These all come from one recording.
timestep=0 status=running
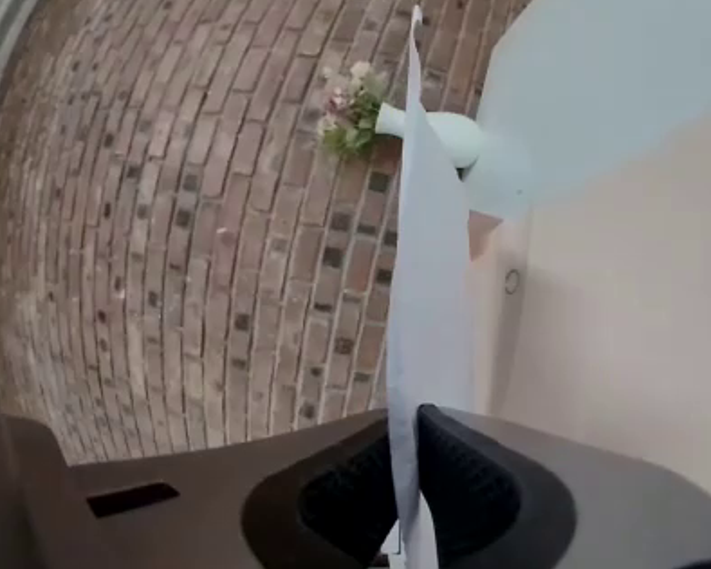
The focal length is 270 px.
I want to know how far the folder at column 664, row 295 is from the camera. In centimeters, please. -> ~10.0 cm
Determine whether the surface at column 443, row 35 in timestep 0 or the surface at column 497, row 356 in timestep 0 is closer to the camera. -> the surface at column 497, row 356 in timestep 0
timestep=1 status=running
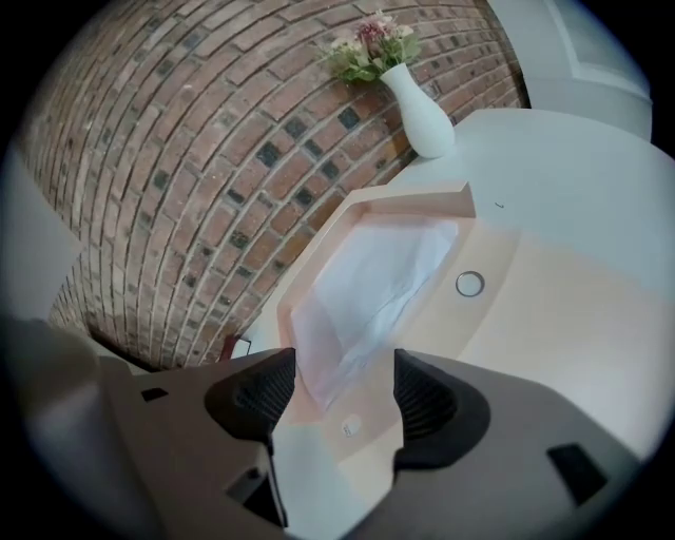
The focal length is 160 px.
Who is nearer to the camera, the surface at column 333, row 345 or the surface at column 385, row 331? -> the surface at column 385, row 331
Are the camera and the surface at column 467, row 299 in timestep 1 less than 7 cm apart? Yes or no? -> no
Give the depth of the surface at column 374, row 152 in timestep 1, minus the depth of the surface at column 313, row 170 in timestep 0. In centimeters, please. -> -25.5 cm
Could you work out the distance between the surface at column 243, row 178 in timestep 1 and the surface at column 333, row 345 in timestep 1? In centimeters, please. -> ~37.5 cm
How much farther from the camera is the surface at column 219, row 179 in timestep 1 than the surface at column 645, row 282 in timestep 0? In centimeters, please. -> 15.2 cm
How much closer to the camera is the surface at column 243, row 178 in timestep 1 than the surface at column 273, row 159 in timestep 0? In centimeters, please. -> 30.7 cm
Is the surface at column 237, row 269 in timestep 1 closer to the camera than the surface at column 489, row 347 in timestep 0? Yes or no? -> no
